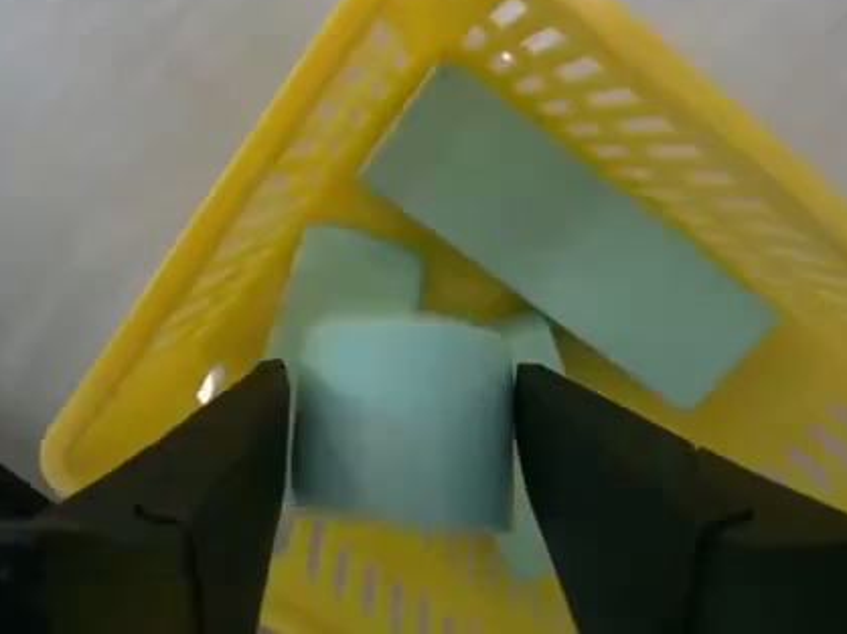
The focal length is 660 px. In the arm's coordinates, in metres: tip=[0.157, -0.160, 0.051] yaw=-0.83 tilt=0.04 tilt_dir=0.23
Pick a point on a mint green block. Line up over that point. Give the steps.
Mint green block: pixel (398, 450)
Spot straight below the gripper: (404, 389)
Error right in the picture ≈ -0.003 m
Error up in the picture ≈ 0.000 m
Picture right, in the arm's axes = (cos(yaw), sin(yaw)) = (cos(-0.83), sin(-0.83)) = (0.675, -0.738)
Picture up, in the arm's axes = (-sin(yaw), cos(yaw)) = (0.738, 0.675)
Move = error right * picture right + error up * picture up = -0.003 * (0.675, -0.738) + 0.000 * (0.738, 0.675) = (-0.002, 0.002) m
Goal = tip + move = (0.157, -0.160) + (-0.002, 0.002) = (0.155, -0.158) m
Length of the move = sqrt((-0.002)^2 + 0.002^2) = 0.003 m
Lined up before the move (within 0.02 m)? 0.003 < 0.02, so yes
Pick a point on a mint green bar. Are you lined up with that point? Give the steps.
Mint green bar: pixel (562, 238)
Spot straight below the gripper: (404, 389)
Error right in the picture ≈ 0.030 m
Error up in the picture ≈ 0.021 m
Picture right, in the arm's axes = (cos(yaw), sin(yaw)) = (cos(-0.83), sin(-0.83)) = (0.675, -0.738)
Picture up, in the arm's axes = (-sin(yaw), cos(yaw)) = (0.738, 0.675)
Move = error right * picture right + error up * picture up = 0.030 * (0.675, -0.738) + 0.021 * (0.738, 0.675) = (0.036, -0.008) m
Goal = tip + move = (0.157, -0.160) + (0.036, -0.008) = (0.193, -0.168) m
Length of the move = sqrt(0.036^2 + (-0.008)^2) = 0.037 m
Lined up (within 0.02 m)? 0.037 >= 0.02, so no
